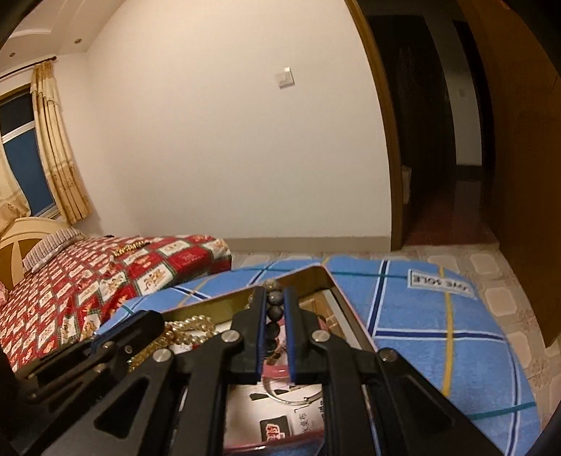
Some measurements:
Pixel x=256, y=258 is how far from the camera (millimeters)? The depth is 1555 mm.
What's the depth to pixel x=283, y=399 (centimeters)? Roughly 14.4 cm.
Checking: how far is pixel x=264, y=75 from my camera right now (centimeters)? Looks like 100.1 cm.
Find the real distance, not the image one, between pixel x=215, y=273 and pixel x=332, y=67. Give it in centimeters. Somewhere around 107.1 cm.
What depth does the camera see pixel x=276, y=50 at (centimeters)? Somewhere near 90.2 cm.
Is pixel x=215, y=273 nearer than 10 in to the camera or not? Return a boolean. False
